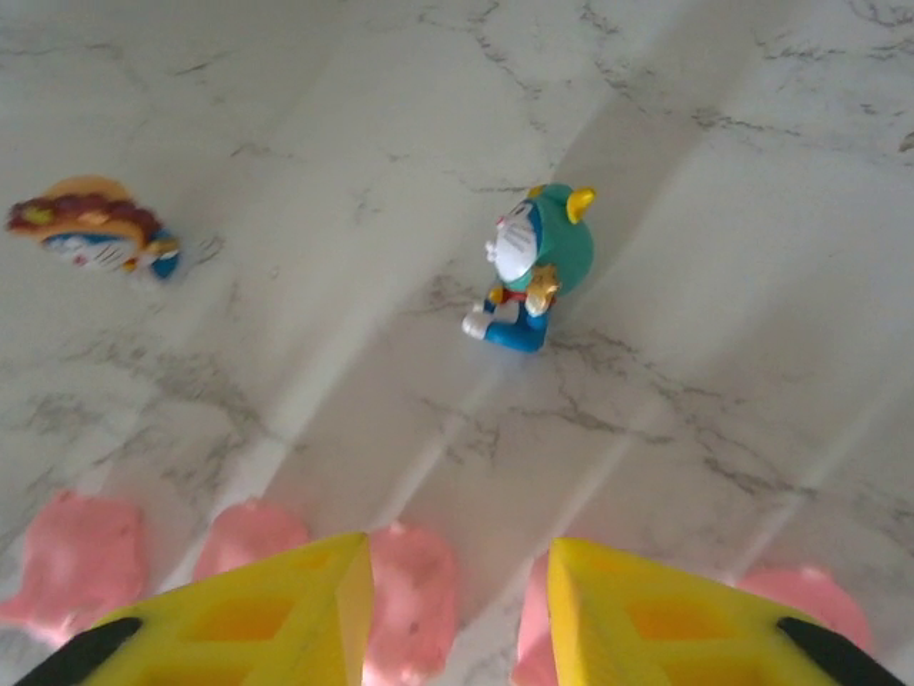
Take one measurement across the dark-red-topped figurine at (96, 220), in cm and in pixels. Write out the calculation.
Real size ≈ 2.7 cm
Edge pixels: (88, 265), (104, 178)
Size in the image = √((104 − 88)² + (265 − 178)²) = 88 px
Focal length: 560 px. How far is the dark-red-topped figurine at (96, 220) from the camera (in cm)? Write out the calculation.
Distance = focal length × real size / size in the image = 560 × 2.7 / 88 = 17.2 cm
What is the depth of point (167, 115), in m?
0.21
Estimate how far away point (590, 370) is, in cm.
16.8
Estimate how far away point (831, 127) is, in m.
0.16
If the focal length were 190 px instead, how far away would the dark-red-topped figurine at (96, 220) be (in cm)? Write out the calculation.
Distance = focal length × real size / size in the image = 190 × 2.7 / 88 = 5.8 cm
